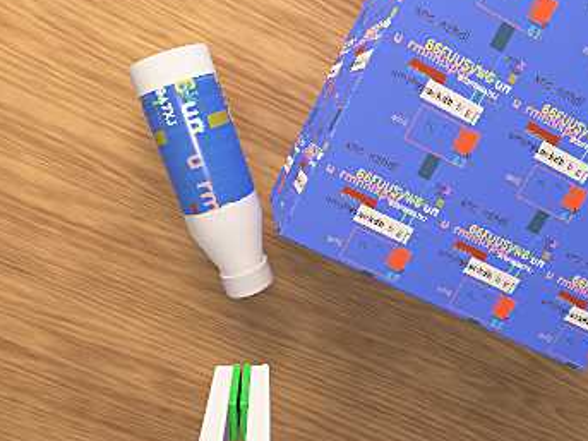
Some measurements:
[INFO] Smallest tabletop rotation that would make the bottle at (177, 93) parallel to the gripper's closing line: 74°
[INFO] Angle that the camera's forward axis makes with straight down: 17°
